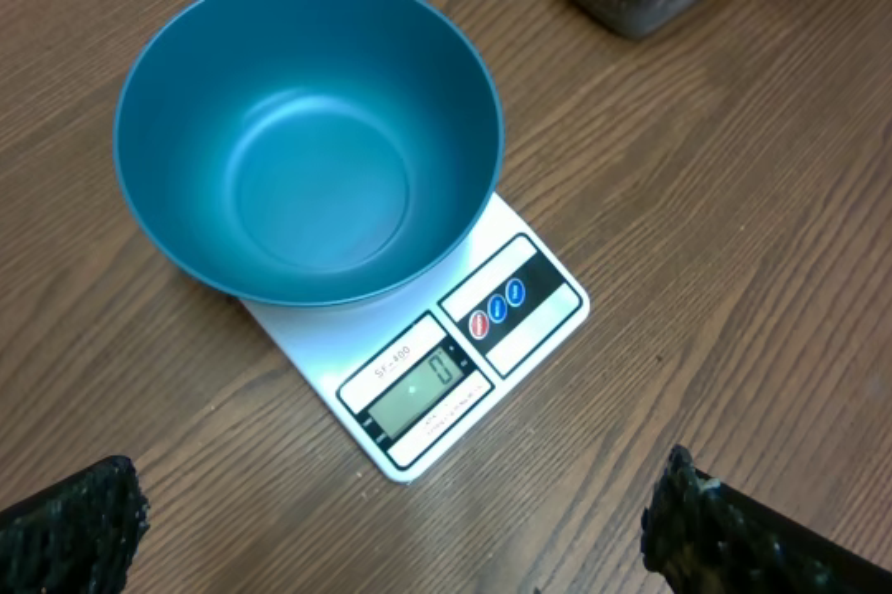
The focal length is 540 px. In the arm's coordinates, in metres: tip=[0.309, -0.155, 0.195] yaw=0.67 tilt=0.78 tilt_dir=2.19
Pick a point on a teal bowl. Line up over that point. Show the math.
Teal bowl: at (309, 124)
Spot straight below the gripper: (383, 480)
Offset right in the picture: about -0.048 m
Offset up in the picture: about 0.197 m
Picture right, in the arm's axes = (cos(yaw), sin(yaw)) = (cos(0.67), sin(0.67)) = (0.784, 0.621)
Picture up, in the arm's axes = (-sin(yaw), cos(yaw)) = (-0.621, 0.784)
Move = offset right * picture right + offset up * picture up = -0.048 * (0.784, 0.621) + 0.197 * (-0.621, 0.784) = (-0.160, 0.125) m
New position = tip + move = (0.309, -0.155) + (-0.160, 0.125) = (0.149, -0.030) m
Length of the move = sqrt((-0.160)^2 + 0.125^2) = 0.203 m
Lined up before the move (within 0.02 m)? 0.203 >= 0.02, so no
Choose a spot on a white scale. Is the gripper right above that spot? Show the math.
White scale: at (415, 355)
Spot straight below the gripper: (383, 480)
Offset right in the picture: about 0.015 m
Offset up in the picture: about 0.064 m
Picture right, in the arm's axes = (cos(yaw), sin(yaw)) = (cos(0.67), sin(0.67)) = (0.784, 0.621)
Picture up, in the arm's axes = (-sin(yaw), cos(yaw)) = (-0.621, 0.784)
Move = offset right * picture right + offset up * picture up = 0.015 * (0.784, 0.621) + 0.064 * (-0.621, 0.784) = (-0.028, 0.059) m
New position = tip + move = (0.309, -0.155) + (-0.028, 0.059) = (0.281, -0.096) m
Length of the move = sqrt((-0.028)^2 + 0.059^2) = 0.065 m
Lined up (within 0.02 m)? 0.065 >= 0.02, so no
